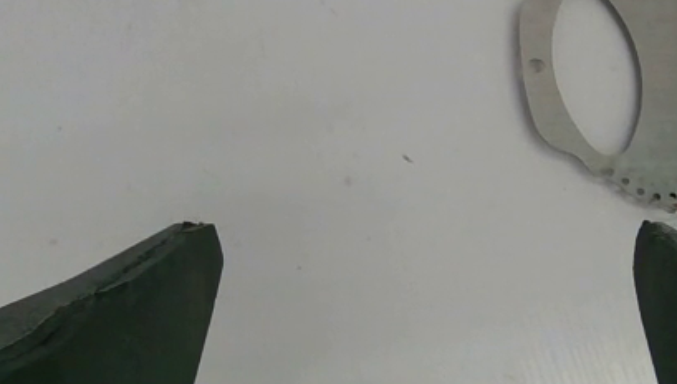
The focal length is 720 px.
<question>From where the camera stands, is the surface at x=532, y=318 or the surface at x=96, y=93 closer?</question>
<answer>The surface at x=532, y=318.</answer>
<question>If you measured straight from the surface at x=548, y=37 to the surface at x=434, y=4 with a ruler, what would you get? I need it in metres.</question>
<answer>0.071 metres.</answer>
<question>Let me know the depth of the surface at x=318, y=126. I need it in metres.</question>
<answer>0.408 metres.</answer>
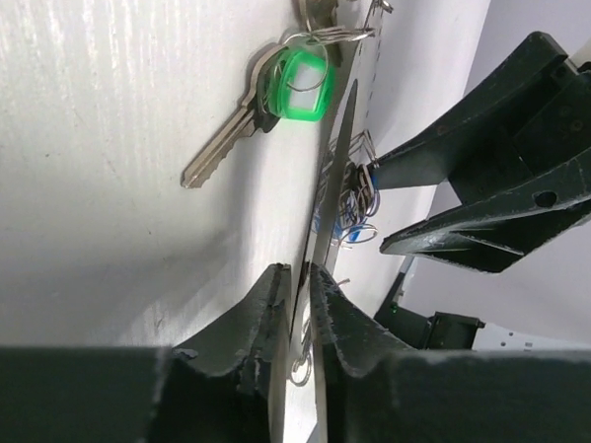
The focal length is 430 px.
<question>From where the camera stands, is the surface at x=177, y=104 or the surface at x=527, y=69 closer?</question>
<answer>The surface at x=177, y=104.</answer>
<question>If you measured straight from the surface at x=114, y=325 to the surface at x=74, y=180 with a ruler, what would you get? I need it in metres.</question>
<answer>0.039 metres.</answer>
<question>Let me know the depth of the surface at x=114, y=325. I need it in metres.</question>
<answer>0.103 metres.</answer>
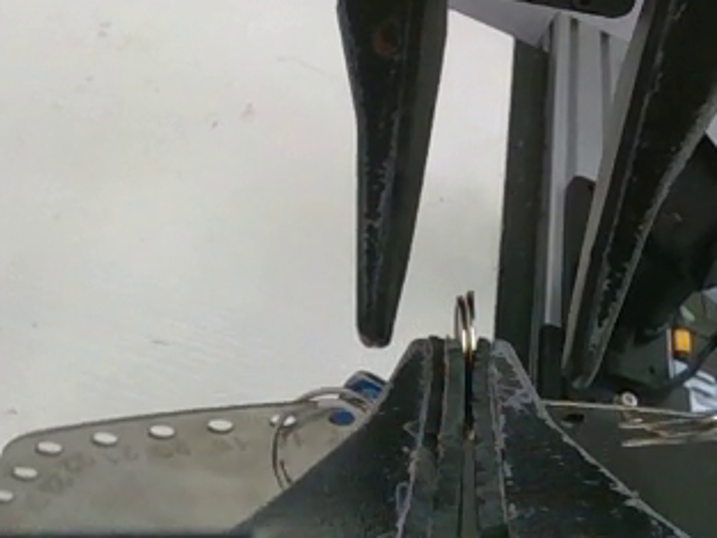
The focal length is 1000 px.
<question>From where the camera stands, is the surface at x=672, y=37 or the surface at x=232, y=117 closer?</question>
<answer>The surface at x=672, y=37.</answer>
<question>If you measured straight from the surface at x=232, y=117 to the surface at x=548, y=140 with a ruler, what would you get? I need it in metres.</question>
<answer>0.239 metres.</answer>
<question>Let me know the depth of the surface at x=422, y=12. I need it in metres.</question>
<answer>0.155 metres.</answer>
